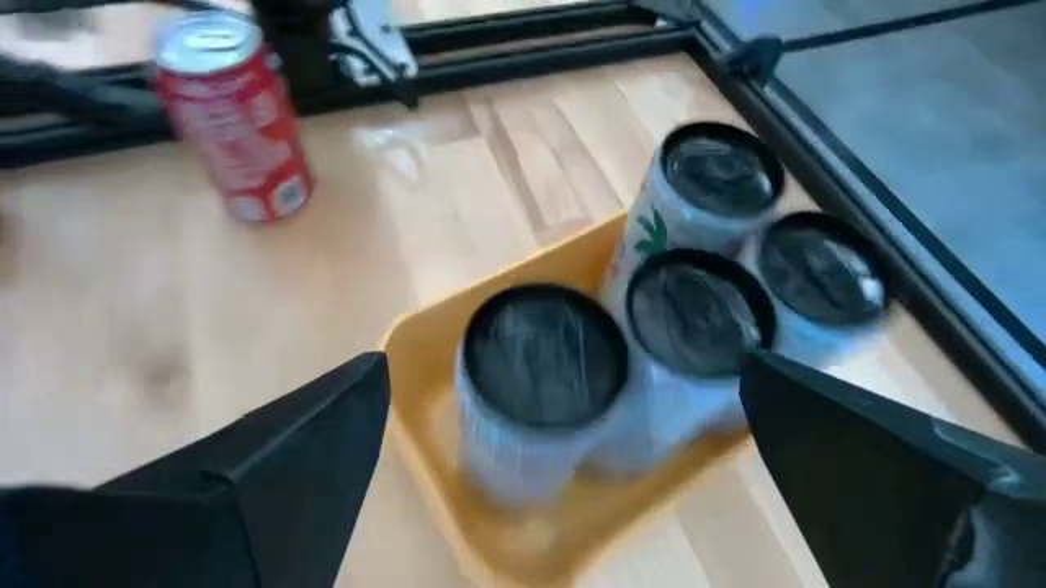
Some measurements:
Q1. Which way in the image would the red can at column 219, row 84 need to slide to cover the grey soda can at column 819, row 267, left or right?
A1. right

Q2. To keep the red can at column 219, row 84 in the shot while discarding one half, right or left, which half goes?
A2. right

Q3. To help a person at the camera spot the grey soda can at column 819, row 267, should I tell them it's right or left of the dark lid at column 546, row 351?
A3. right

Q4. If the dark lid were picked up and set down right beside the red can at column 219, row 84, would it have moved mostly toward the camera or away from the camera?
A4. away from the camera

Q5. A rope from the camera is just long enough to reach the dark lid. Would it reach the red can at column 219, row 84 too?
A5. no

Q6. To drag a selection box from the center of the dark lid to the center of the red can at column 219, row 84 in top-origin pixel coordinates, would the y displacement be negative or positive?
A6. negative

